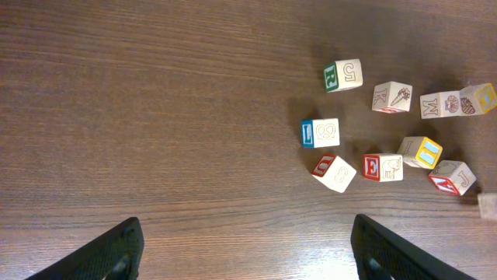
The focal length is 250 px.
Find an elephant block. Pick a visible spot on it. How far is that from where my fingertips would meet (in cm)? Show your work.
Where the fingertips would meet: at (246, 230), depth ≈ 9.5 cm
Elephant block: at (384, 170), depth ≈ 28.6 cm
Ahead = object depth − fingertip depth = 28.6 − 9.5 = 19.1 cm
Right of the fingertips ≈ 15.5 cm
Down from the fingertips ≈ 0.1 cm
Straight-line distance = √(ahead² + right² + down²) = √(19.1² + 15.5² + 0.1²) = 24.6 cm
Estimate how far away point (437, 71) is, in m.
0.337
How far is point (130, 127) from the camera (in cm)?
26.1
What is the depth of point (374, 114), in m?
0.318
